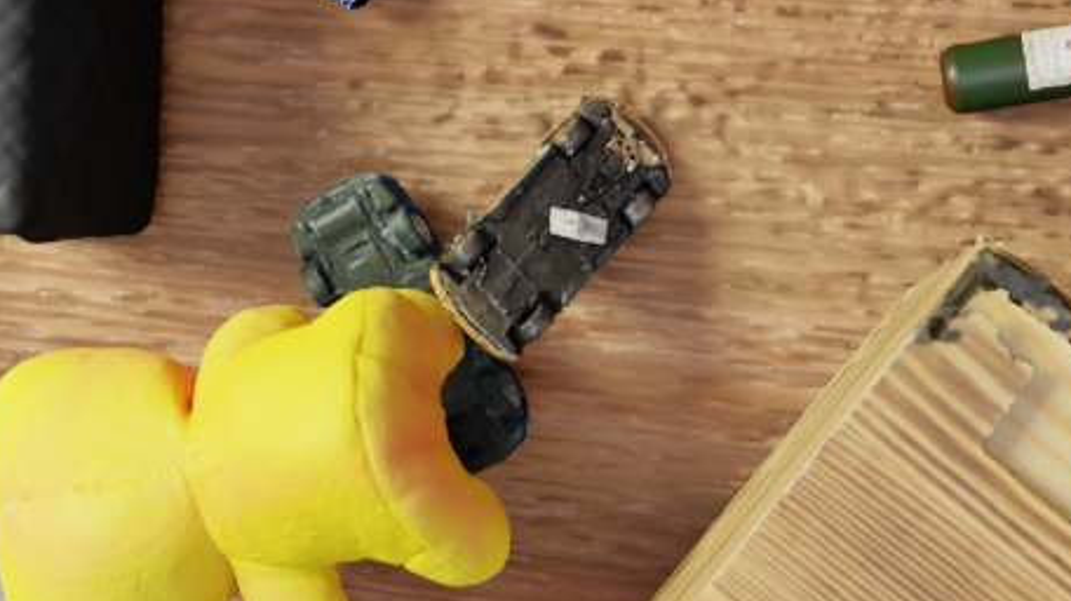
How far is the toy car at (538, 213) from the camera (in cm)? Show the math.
Endpoints: (644, 125), (462, 327)
Physical size ≈ 9.9 cm
Apparent size = √((644 − 462)² + (327 − 125)²) = 272 px
Focal length ≈ 2160 px
Depth = focal length × physical size / apparent size = 2160 × 9.9 / 272 = 78.6 cm
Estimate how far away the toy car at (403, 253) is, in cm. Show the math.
Endpoints: (324, 190), (496, 466)
Physical size ≈ 12.2 cm
Apparent size = √((496 − 324)² + (466 − 190)²) = 325 px
Depth = focal length × physical size / apparent size = 2160 × 12.2 / 325 = 81.1 cm
